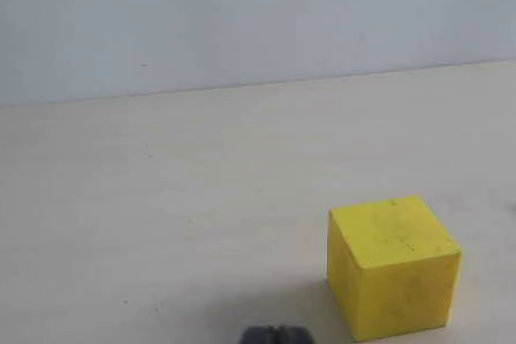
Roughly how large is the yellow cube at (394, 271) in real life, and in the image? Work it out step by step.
Real size: about 8.1 cm
Endpoints: (384, 200), (404, 332)
Size in the image = sqrt((404 - 384)^2 + (332 - 200)^2) = 134 px
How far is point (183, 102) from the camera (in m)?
0.634
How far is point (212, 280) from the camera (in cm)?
39.3
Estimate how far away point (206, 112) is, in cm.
61.3
